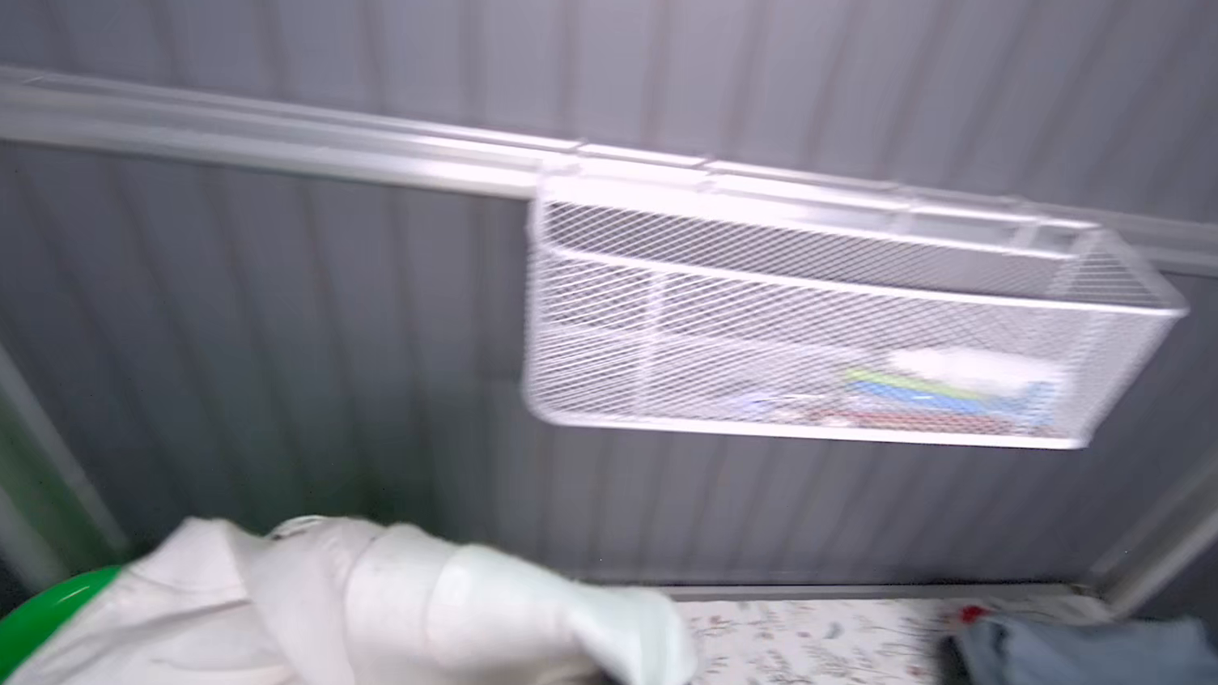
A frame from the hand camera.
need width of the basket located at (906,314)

I'd estimate 16.3cm.

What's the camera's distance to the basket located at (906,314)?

It's roughly 34.0cm from the lens.

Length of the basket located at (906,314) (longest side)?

37.9cm, roughly.

